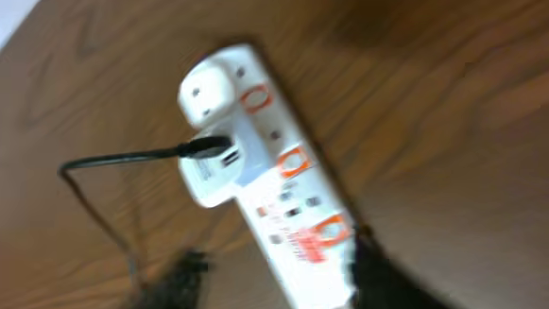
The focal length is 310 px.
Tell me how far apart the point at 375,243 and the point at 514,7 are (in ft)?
0.566

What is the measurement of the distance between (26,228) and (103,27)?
27.1 centimetres

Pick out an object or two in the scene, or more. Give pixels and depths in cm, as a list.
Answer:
- white adapter (217,166): 20.0 cm
- socket (278,204): 22.1 cm

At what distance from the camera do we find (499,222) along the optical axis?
19.5cm

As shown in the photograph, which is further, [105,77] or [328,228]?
[105,77]

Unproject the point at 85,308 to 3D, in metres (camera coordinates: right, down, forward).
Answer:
(-0.218, 0.178, 0.343)

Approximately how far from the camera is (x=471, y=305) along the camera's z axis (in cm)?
20.3

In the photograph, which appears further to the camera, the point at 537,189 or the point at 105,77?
the point at 105,77

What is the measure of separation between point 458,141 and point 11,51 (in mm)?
488

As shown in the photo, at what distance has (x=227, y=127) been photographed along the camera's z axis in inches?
7.84

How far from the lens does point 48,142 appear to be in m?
0.351

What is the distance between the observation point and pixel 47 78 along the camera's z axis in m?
0.345

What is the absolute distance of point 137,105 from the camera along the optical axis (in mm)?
298

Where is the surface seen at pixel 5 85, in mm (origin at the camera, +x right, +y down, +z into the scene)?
(-341, -87, 375)

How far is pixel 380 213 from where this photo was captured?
0.221m

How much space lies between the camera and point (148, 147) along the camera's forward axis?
29.5cm

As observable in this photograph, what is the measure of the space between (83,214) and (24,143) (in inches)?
5.14

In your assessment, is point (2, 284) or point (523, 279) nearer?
point (523, 279)
